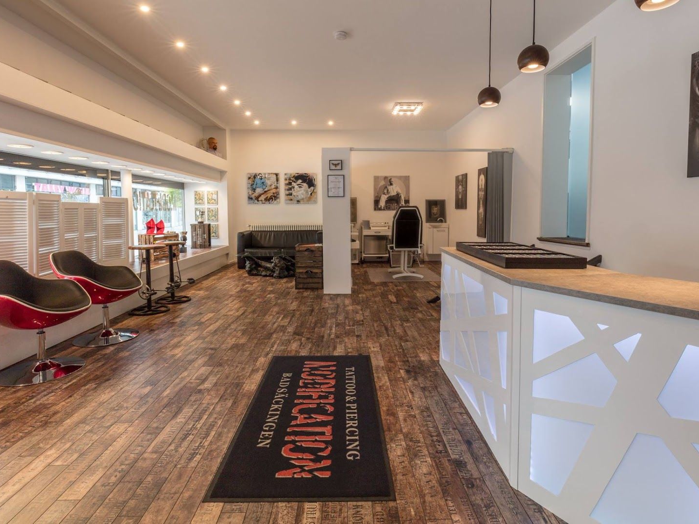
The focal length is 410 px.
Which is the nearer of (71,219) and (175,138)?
(71,219)

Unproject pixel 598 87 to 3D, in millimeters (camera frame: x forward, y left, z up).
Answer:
(4249, -2550, 1790)

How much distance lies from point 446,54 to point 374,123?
164 inches

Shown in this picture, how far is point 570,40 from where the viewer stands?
15.9 ft

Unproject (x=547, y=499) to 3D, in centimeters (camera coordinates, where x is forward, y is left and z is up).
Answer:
(178, -85, -102)

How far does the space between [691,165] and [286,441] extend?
3.49 meters

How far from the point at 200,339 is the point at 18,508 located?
2444 mm

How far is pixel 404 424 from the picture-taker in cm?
254

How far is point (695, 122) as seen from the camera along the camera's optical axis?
3073mm

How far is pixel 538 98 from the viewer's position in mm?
5479

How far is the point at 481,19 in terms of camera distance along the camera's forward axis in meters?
4.36

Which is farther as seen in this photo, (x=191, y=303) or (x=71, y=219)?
(x=191, y=303)

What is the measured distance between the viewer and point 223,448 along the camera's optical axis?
89.4 inches

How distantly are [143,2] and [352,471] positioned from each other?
14.7 ft

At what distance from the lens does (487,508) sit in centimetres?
180

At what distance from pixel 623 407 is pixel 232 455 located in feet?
5.97

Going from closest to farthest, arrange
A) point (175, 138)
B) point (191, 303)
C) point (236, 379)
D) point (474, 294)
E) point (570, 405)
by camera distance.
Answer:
point (570, 405) < point (474, 294) < point (236, 379) < point (191, 303) < point (175, 138)

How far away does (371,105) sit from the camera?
777cm

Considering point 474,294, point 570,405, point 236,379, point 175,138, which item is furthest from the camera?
point 175,138

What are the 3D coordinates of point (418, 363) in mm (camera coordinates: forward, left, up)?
(3570, -591, -872)

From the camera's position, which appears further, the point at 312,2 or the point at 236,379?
the point at 312,2

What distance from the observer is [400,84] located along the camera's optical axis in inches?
259

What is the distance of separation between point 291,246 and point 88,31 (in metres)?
5.39
